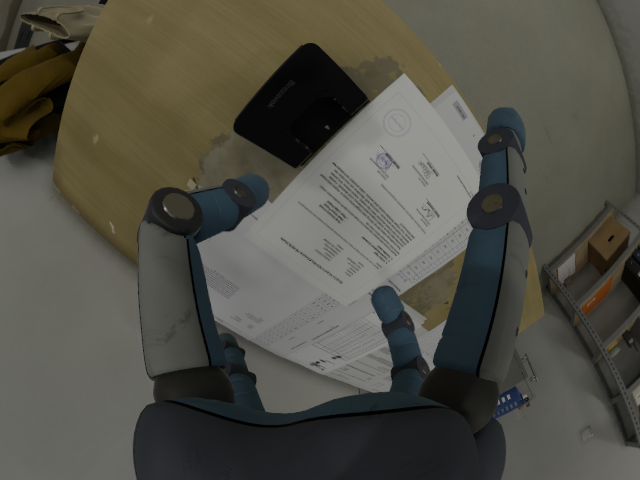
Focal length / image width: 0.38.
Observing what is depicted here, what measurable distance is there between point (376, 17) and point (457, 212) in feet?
0.90

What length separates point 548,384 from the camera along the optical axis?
3.278ft

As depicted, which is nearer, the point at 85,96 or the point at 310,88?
the point at 310,88

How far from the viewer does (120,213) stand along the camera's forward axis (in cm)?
32.2

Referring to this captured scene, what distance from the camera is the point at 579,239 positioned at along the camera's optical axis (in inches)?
43.53

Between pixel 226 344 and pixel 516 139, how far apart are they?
193mm

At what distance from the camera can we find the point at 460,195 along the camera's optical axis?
11.54 inches

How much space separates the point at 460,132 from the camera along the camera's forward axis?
0.808ft

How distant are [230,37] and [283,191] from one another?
0.672 ft

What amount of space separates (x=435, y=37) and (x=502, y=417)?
2419 mm

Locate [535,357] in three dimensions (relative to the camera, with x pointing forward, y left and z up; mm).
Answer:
(1225, -1701, -928)

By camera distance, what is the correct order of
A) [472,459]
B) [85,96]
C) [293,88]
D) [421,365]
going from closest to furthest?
1. [472,459]
2. [421,365]
3. [293,88]
4. [85,96]

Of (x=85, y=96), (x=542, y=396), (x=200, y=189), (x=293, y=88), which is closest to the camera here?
(x=200, y=189)

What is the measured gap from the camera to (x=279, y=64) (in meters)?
0.21

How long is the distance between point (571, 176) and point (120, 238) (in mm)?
2102

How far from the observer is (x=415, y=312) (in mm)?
428

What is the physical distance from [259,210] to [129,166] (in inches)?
8.73

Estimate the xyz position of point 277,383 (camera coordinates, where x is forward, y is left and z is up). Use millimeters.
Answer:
(471, 94, -318)

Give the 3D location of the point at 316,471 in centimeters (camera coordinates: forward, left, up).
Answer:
(1.9, 0.0, -2.7)

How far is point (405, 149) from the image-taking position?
26.5cm

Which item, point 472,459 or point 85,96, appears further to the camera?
point 85,96

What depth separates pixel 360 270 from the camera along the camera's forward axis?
368 millimetres
